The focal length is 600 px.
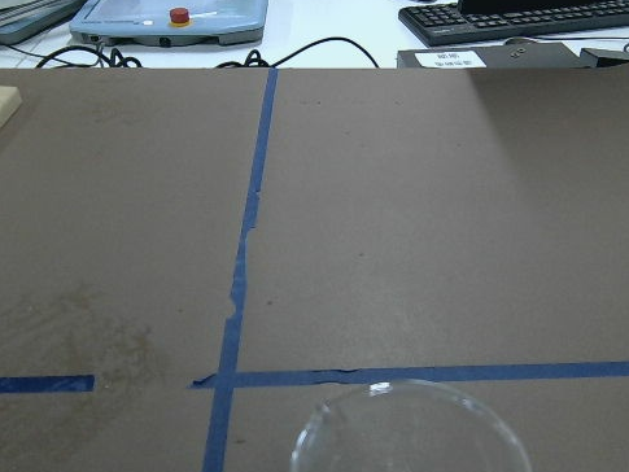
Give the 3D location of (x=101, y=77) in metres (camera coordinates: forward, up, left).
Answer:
(0.624, 0.163, 0.217)

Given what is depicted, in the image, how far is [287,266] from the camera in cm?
40.4

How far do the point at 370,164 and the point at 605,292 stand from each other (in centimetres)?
20.8

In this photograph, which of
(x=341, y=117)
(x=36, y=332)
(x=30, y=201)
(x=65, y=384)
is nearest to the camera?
(x=65, y=384)

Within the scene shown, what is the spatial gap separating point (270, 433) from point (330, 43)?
754mm

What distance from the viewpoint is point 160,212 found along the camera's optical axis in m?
0.452

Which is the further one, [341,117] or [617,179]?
[341,117]

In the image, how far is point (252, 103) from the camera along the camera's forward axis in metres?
0.580

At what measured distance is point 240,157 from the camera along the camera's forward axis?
50.7 centimetres

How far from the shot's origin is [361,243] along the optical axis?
0.421 m

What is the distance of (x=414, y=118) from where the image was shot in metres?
0.554

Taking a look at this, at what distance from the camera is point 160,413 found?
32.1cm

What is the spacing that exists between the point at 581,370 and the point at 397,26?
786 millimetres

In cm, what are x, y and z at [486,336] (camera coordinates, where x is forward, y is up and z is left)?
(35.4, -6.0, -10.3)

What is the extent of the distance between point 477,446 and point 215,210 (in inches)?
10.95

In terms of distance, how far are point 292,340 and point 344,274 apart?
0.210 ft

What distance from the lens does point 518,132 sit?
533 millimetres

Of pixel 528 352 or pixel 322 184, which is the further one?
pixel 322 184

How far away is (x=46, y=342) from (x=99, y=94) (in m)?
0.316

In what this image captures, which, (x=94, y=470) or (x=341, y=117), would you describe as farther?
(x=341, y=117)

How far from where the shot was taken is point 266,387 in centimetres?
33.1

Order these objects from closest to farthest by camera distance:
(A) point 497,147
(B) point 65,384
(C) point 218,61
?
(B) point 65,384
(A) point 497,147
(C) point 218,61

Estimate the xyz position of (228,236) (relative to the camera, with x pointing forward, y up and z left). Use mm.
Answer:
(429, 0, 60)
